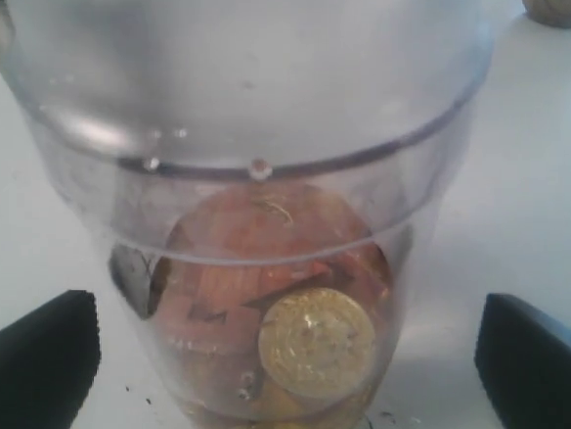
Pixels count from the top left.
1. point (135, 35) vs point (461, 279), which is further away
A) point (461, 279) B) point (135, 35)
B)
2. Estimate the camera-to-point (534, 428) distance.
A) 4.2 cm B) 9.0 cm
B)
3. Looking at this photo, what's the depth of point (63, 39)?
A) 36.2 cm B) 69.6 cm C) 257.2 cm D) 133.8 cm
A)
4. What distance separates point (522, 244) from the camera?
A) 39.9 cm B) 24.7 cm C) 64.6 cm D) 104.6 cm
B)
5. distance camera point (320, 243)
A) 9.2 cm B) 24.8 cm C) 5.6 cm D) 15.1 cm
B)
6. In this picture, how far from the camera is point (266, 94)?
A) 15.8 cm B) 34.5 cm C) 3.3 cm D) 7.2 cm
B)
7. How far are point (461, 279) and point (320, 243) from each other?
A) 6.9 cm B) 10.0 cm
A)
